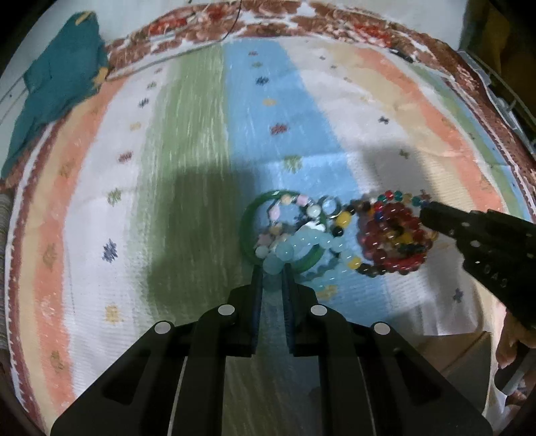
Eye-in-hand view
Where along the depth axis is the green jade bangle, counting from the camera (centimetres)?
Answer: roughly 16.3 cm
